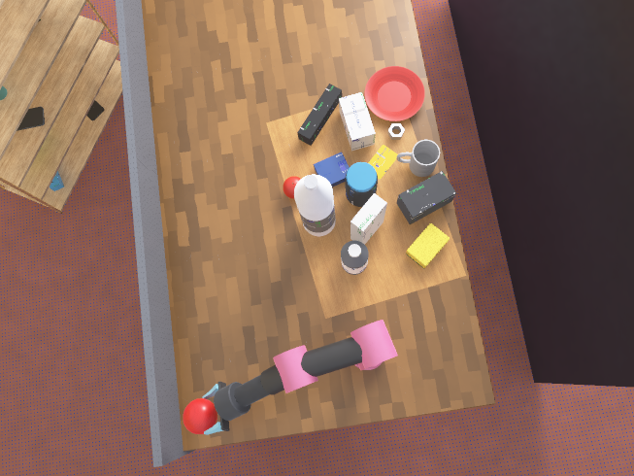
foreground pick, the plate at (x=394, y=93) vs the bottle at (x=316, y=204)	the bottle
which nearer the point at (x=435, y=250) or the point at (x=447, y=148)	the point at (x=435, y=250)
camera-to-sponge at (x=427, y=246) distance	1.4 m
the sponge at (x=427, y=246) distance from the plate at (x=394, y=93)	0.4 m
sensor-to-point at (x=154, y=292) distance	1.4 m
